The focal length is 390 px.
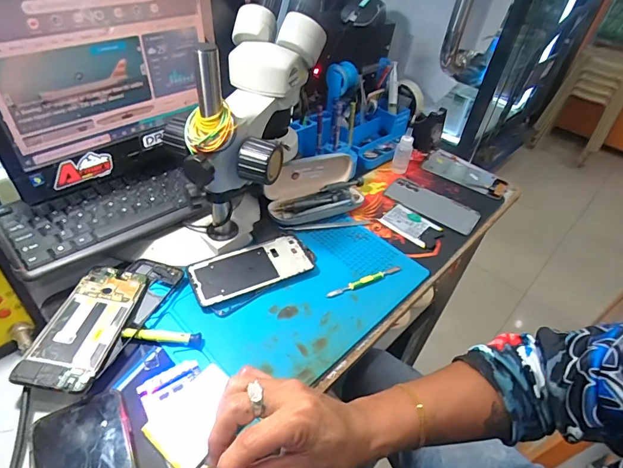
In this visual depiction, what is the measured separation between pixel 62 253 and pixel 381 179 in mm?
514

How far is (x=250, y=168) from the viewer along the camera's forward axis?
44.2cm

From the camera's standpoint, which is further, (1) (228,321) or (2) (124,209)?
(2) (124,209)

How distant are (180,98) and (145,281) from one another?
250 millimetres

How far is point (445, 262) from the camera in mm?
577

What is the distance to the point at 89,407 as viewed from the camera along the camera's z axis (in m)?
0.369

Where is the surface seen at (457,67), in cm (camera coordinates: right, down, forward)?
(30.2, -34.4, 79.7)

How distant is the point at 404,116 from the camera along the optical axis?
774 mm

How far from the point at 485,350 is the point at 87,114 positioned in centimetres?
51.8

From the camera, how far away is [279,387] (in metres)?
0.310

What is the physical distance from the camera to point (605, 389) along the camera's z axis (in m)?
0.325

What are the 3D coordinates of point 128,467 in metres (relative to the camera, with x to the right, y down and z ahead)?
(-0.160, 0.204, 0.337)

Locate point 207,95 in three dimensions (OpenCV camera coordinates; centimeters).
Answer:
(-10.9, -14.5, 40.4)

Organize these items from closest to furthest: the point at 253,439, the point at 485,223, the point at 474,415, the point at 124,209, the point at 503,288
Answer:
the point at 253,439, the point at 474,415, the point at 124,209, the point at 485,223, the point at 503,288

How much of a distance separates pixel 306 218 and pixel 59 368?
359 mm

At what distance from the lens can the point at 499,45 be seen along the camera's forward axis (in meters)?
1.756

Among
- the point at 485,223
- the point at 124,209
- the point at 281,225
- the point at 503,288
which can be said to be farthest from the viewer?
the point at 503,288

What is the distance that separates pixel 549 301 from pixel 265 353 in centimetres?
140.2

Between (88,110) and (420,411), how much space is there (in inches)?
18.93

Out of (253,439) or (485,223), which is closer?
(253,439)

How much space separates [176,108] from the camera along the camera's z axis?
0.530 metres

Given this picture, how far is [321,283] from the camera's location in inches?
20.35
